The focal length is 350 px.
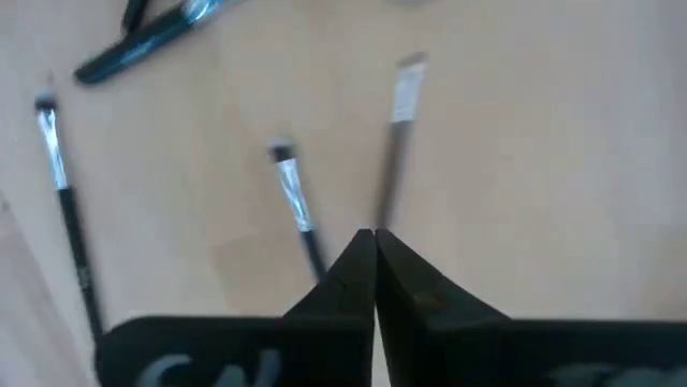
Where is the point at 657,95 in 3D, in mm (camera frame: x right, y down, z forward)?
(191, -59, 209)

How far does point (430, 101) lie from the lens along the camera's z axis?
199 mm

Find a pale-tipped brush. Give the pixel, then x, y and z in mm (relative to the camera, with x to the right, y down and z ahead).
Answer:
(392, 151), at (29, -24, 201)

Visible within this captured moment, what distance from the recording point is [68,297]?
200 mm

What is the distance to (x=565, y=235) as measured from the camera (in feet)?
0.71

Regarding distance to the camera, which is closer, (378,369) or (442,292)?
(442,292)

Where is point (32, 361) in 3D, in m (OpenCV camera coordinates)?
(-0.182, 0.099, 0.204)

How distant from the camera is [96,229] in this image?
19.6 centimetres

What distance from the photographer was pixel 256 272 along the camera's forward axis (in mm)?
204

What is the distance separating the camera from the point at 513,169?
0.21 metres

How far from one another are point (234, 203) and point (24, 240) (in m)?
0.12

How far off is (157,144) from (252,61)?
70 mm

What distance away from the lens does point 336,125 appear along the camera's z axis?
0.645 feet

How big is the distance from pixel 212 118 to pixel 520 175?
0.596 feet

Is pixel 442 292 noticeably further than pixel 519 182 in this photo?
No

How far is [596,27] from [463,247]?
0.491ft

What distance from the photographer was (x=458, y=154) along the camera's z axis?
20.4cm
